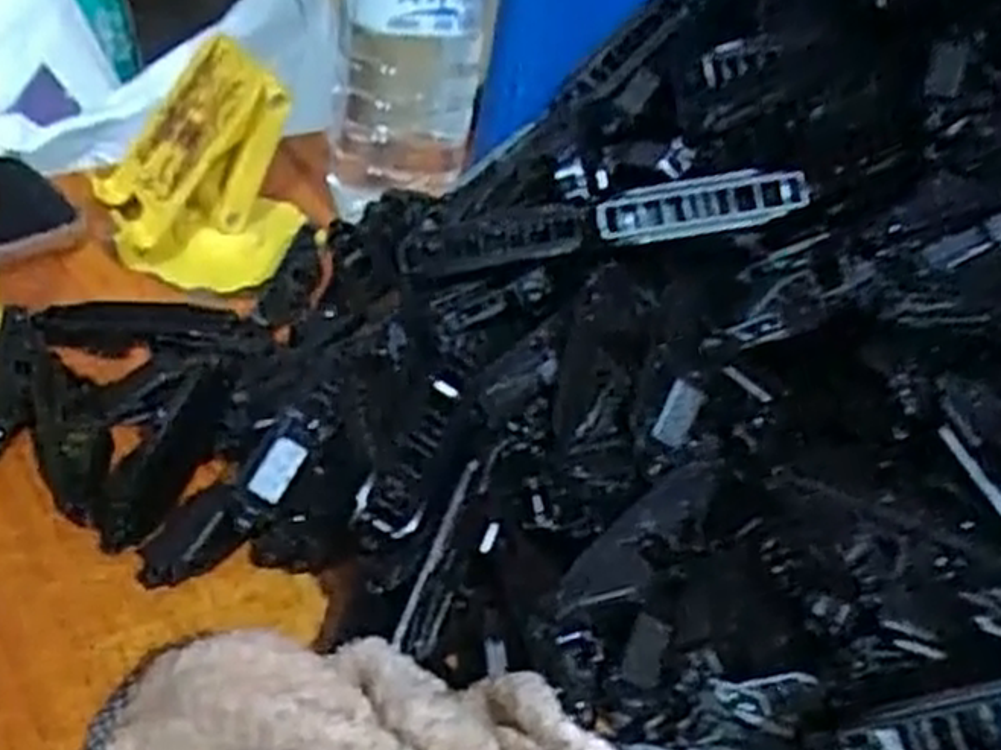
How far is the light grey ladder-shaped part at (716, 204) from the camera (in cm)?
41.2
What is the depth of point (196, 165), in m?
0.460
